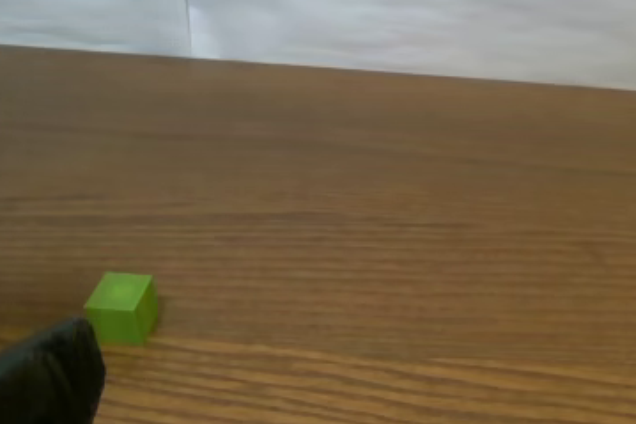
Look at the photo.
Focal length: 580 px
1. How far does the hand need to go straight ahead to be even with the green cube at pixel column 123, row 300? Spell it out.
Six inches
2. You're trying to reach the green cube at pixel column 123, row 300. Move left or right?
Left
